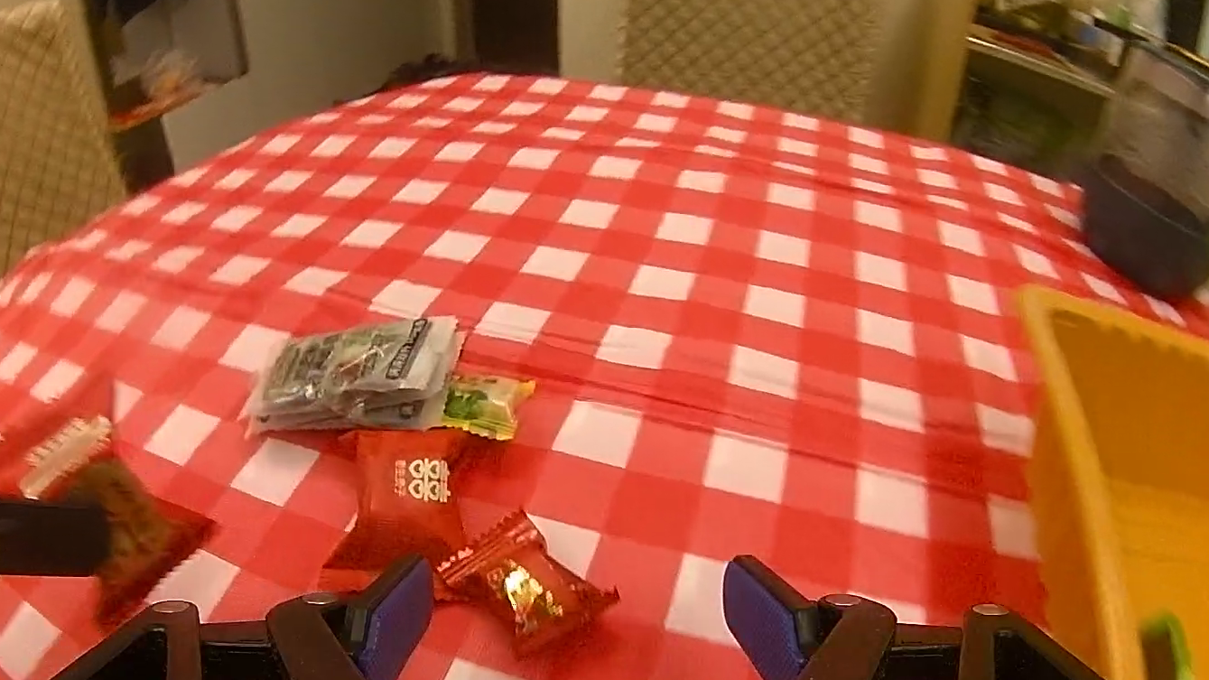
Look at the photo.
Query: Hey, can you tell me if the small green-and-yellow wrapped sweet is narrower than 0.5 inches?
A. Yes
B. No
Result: B. No
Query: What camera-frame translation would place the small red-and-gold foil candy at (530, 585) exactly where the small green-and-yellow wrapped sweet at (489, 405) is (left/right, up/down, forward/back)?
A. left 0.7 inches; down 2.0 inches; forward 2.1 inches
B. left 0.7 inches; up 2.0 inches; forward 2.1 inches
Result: B. left 0.7 inches; up 2.0 inches; forward 2.1 inches
